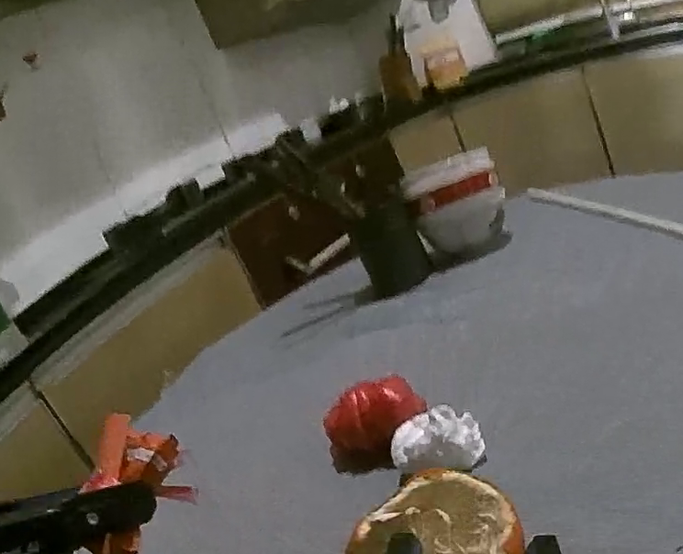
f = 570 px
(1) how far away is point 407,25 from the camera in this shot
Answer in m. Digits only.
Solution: 2.163
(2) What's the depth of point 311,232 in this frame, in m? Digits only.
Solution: 1.140
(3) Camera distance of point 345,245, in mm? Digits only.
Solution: 1173
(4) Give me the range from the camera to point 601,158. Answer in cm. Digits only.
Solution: 146.3
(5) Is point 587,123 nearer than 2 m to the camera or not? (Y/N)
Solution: Y
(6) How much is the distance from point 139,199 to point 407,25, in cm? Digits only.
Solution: 130.6
